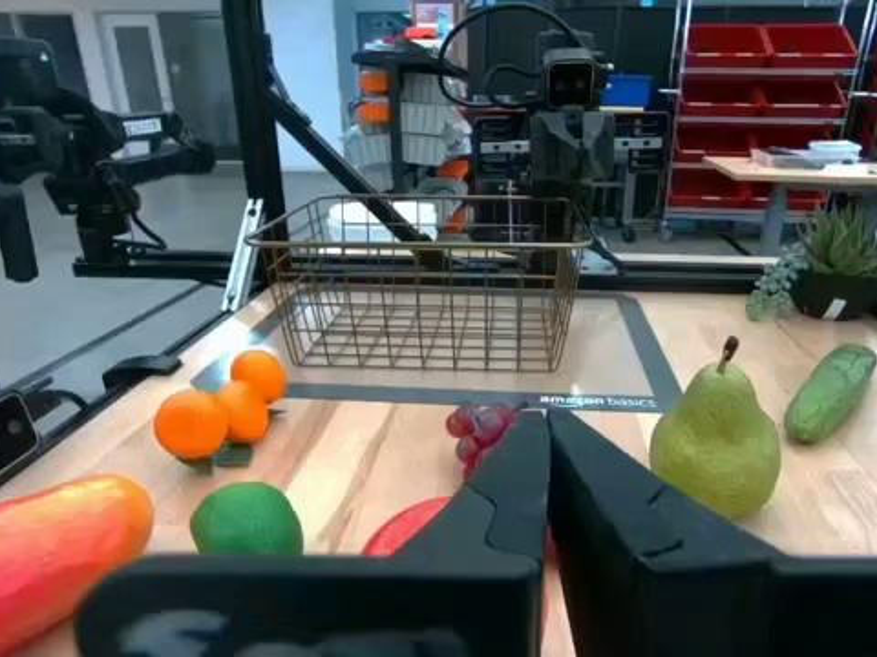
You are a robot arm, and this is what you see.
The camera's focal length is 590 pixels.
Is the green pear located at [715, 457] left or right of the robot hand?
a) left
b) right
b
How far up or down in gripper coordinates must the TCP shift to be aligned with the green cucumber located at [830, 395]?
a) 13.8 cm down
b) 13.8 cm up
a
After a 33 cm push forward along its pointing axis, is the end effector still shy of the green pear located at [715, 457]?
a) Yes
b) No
b
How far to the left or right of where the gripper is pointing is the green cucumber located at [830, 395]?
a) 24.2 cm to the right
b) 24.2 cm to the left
a
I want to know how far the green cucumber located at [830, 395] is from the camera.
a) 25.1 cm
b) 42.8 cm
b
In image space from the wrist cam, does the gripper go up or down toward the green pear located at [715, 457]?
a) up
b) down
b
